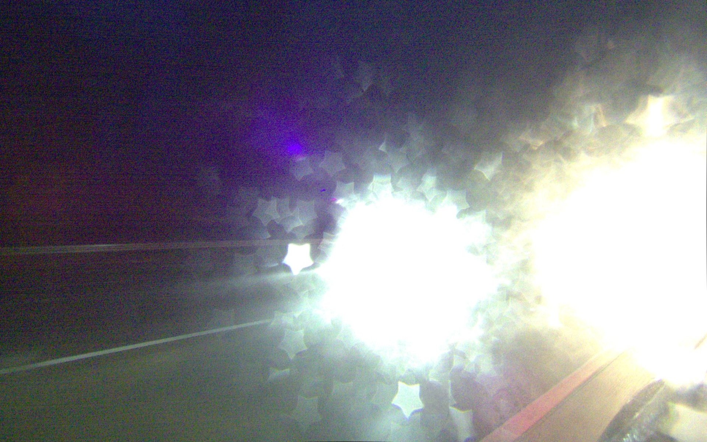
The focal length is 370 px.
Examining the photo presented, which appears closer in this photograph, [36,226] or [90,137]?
[36,226]

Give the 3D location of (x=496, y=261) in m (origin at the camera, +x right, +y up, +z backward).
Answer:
(2.02, -0.59, -5.02)

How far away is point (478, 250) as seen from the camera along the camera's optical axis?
490 cm

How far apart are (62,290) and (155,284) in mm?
1770

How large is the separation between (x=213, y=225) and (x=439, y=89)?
3191cm

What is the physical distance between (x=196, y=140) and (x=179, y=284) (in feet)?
70.2

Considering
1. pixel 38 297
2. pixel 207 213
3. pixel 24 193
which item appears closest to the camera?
pixel 38 297

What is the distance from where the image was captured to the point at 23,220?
70.3 ft

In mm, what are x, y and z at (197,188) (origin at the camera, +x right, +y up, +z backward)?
(-32002, 5767, -77546)

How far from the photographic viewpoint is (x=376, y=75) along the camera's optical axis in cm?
136

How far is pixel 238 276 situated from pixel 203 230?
22.8m

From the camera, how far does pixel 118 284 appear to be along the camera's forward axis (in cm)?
852

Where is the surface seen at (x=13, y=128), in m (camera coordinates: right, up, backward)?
(-27.76, 7.02, -30.25)

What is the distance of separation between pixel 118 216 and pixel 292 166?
1947 centimetres

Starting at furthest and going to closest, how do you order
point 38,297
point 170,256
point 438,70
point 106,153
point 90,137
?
point 106,153
point 90,137
point 170,256
point 38,297
point 438,70

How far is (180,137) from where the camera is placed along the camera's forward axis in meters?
31.0

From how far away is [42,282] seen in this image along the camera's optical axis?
917 cm

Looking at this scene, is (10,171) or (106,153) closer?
(10,171)

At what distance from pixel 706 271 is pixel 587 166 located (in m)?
61.4

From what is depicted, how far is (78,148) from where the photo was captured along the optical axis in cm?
2369

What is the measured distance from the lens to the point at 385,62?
116 centimetres

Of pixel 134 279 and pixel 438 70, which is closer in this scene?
pixel 438 70

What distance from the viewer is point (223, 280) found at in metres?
9.00
